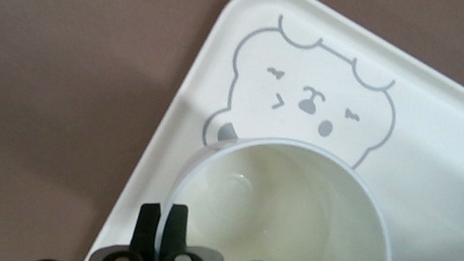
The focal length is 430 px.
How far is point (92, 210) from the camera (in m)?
0.239
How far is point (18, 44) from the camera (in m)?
0.236
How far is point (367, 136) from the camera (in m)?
0.245
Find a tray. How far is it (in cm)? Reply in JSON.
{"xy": [285, 68], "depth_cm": 24.2}
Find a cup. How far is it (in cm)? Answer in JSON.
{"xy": [279, 202], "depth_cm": 19.6}
